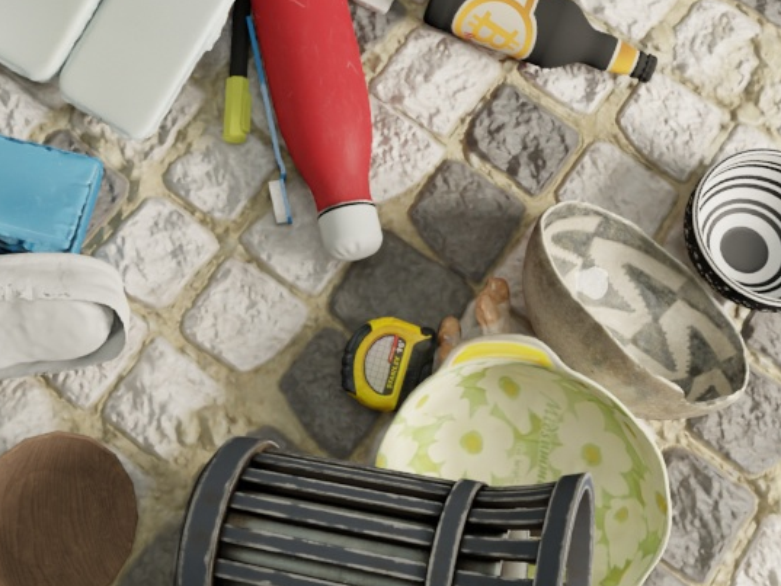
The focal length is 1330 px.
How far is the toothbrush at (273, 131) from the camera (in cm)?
102.0
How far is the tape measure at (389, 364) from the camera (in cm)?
94.8
